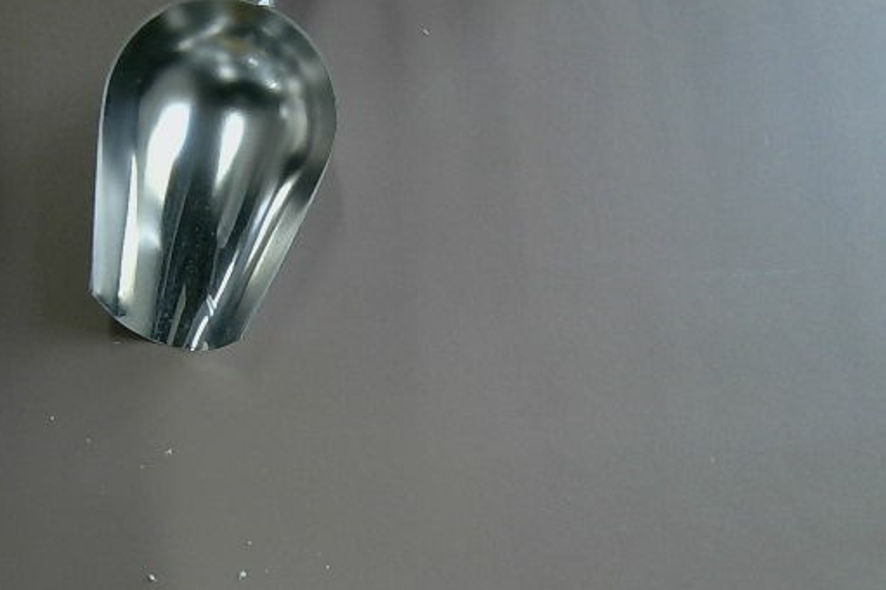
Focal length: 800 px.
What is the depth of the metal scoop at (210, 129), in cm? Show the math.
Physical size ≈ 9.6 cm
Opposite edges: (101, 123), (333, 136)
Size in the image = √((333 - 101)² + (136 - 123)²) = 232 px
Distance = focal length · physical size / size in the image = 800 · 9.6 / 232 = 33.1 cm
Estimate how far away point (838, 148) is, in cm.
38.7
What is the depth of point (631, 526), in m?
0.368
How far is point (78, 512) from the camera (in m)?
0.355
